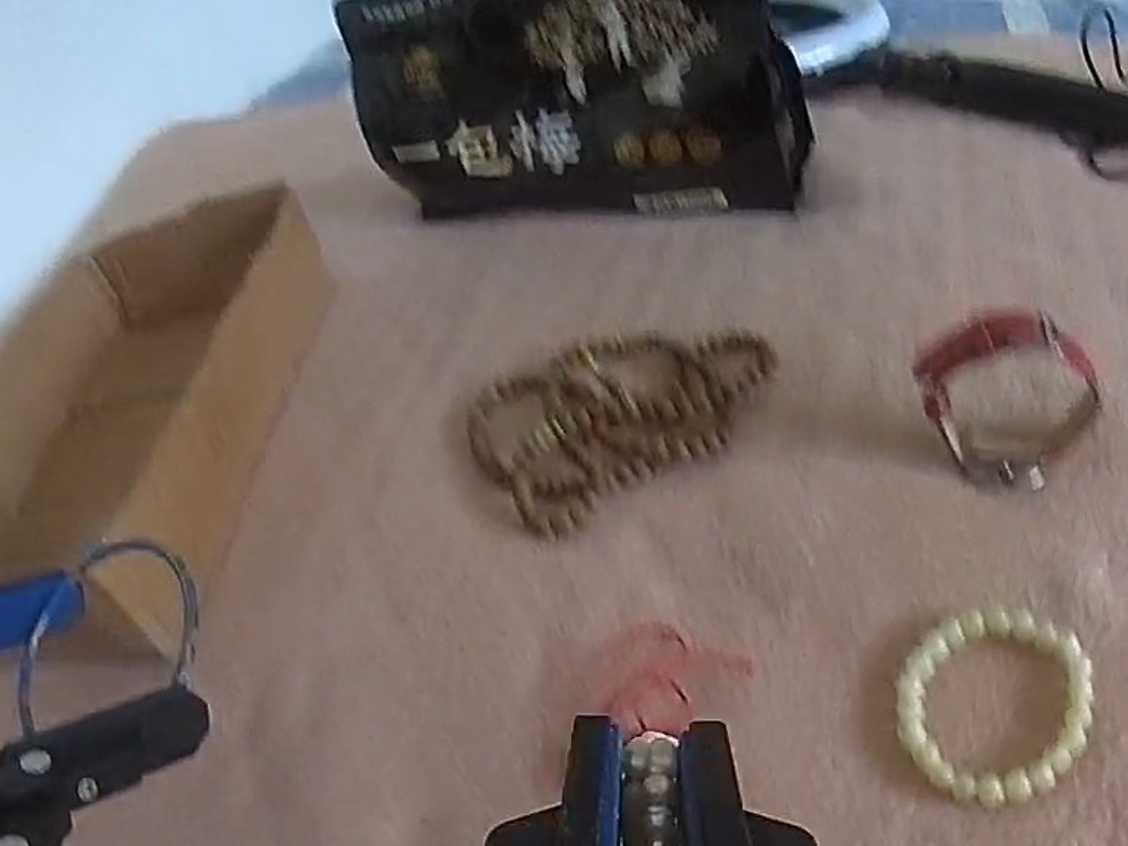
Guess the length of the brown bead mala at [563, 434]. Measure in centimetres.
12
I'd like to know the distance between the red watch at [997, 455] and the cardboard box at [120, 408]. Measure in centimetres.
44
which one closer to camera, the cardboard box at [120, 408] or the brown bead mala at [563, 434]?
brown bead mala
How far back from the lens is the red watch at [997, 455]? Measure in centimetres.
30
